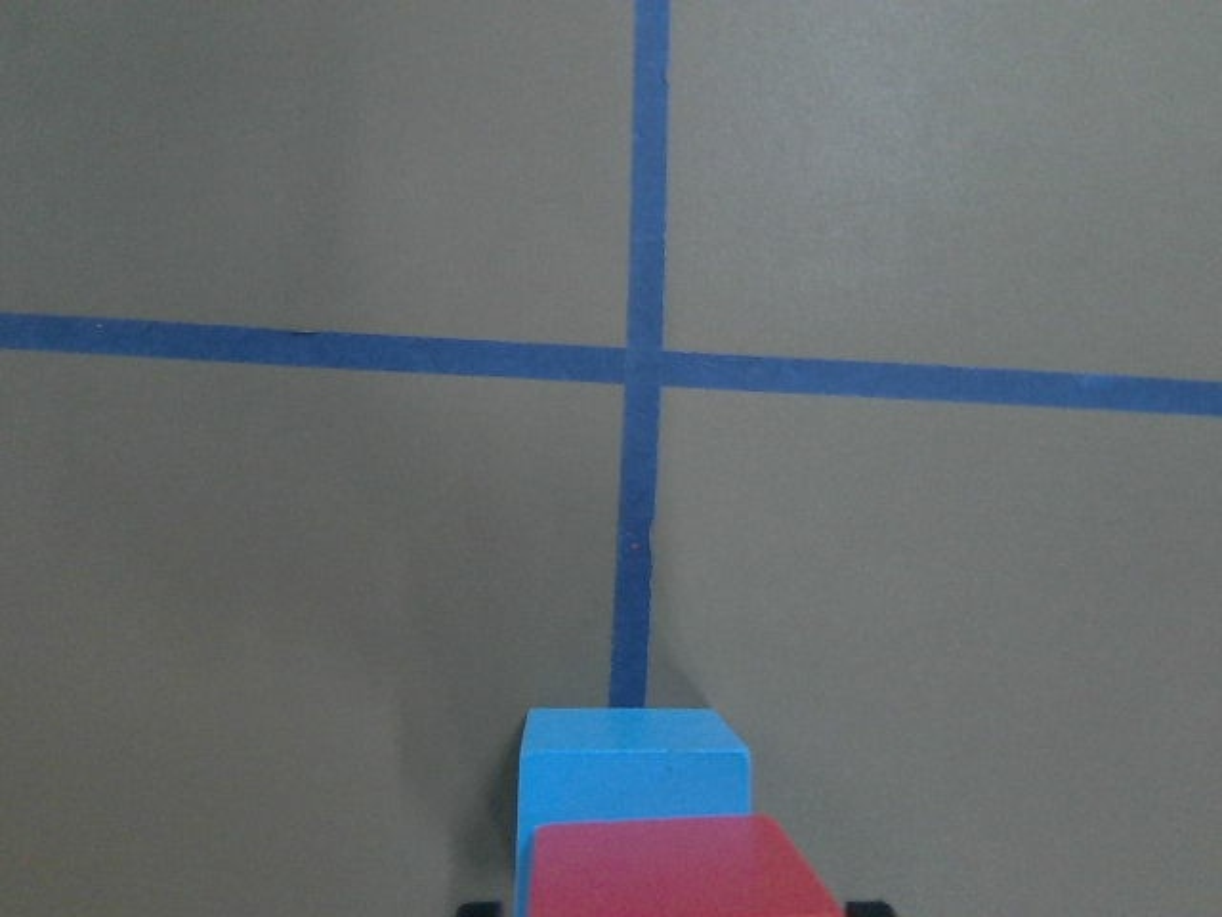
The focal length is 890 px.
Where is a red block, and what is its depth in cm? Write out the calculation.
Pixel: (722, 864)
Endpoints: (533, 866), (808, 866)
Size in pixels = 808 − 533 = 275 px
Actual size ≈ 5.0 cm
Distance from the camera = focal length × actual size / size in pixels = 890 × 5.0 / 275 = 16.2 cm
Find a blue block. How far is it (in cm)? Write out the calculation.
Pixel: (592, 765)
Endpoints: (518, 812), (749, 812)
Size in pixels = 749 − 518 = 231 px
Actual size ≈ 4.7 cm
Distance from the camera = focal length × actual size / size in pixels = 890 × 4.7 / 231 = 18.1 cm
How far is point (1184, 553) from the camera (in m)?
0.24
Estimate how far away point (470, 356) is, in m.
0.24
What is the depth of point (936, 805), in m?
0.24
